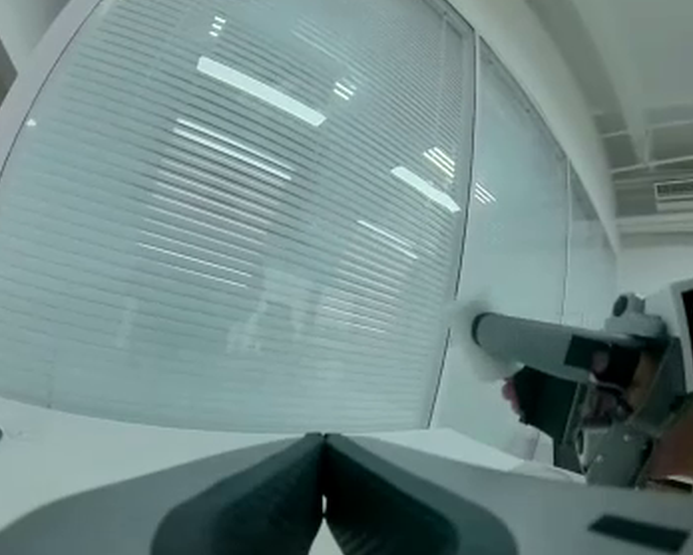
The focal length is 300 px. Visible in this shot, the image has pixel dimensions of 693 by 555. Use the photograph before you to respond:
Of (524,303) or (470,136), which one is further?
(524,303)

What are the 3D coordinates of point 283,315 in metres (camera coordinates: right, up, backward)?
(-0.123, -0.075, -0.577)

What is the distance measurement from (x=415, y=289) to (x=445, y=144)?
0.474 meters

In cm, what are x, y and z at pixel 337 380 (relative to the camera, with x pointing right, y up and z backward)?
(-1.8, -23.1, -64.7)

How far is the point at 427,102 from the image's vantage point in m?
0.844

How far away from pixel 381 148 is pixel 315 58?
27.1cm

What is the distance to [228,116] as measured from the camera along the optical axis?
510 millimetres

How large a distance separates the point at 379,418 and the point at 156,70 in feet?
2.983

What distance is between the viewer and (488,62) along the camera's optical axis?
113.6 centimetres

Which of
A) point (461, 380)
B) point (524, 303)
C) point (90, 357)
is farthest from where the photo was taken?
point (524, 303)

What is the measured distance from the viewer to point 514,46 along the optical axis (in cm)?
130.3

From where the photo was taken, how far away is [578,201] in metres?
1.794

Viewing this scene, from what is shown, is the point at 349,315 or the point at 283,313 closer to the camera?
the point at 283,313

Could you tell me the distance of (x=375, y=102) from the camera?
2.369 feet

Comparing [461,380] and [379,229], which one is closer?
[379,229]

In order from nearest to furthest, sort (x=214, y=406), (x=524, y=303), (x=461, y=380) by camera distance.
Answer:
(x=214, y=406) → (x=461, y=380) → (x=524, y=303)

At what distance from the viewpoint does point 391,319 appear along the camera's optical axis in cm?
73.9

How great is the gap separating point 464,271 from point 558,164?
1.292 meters

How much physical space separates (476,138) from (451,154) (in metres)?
0.181

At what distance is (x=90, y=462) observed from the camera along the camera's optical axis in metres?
0.267

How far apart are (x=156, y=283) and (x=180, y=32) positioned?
0.498 m

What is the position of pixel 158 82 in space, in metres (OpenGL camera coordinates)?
(-0.334, 0.361, -0.429)

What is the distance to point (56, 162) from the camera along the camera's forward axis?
0.340 meters
